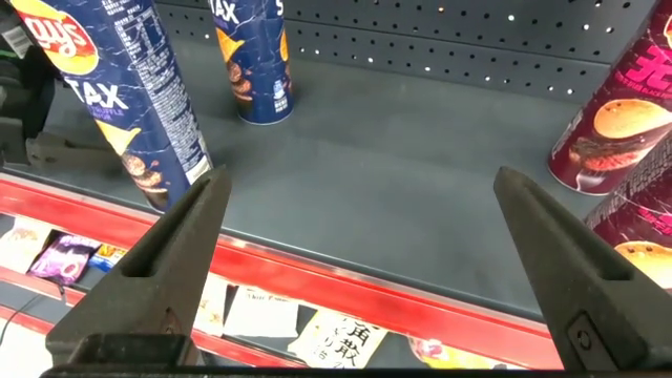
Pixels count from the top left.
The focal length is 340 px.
[request] is the point at x=521, y=101 closer than 30 cm to the camera
Return a boolean.
[reply] False
[request] Can you tell how far the point at x=334, y=252 is from the camera? (Unit: cm)
[reply] 28.7 cm
[request] Are the camera and the point at x=228, y=30 separated by more than 50 cm? Return a boolean.
[reply] False
[request] Which is at less depth: the point at x=207, y=200 or the point at x=254, y=24?
[reply] The point at x=207, y=200
[request] How far off is the point at x=103, y=212 from whoever took this picture? (Unit: cm)
[reply] 31.9 cm
